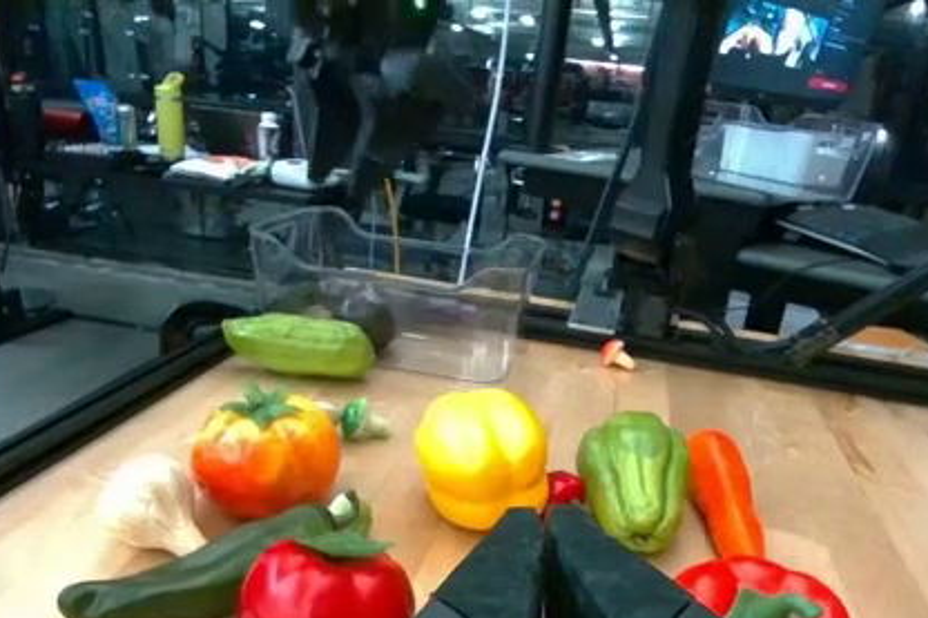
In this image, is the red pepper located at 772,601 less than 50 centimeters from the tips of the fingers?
Yes.

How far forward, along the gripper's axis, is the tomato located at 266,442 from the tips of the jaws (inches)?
Approx. 10.4 inches.

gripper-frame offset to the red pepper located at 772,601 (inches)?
Right by 3.8 inches; down by 4.0 inches; forward by 5.1 inches.

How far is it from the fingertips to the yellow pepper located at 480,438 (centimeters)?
Approx. 29.8 centimeters.

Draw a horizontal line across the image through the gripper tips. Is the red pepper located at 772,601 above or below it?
Below.

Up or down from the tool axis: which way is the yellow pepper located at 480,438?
Down.

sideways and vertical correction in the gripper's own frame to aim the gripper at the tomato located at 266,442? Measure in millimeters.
Left by 127 millimeters; down by 95 millimeters.

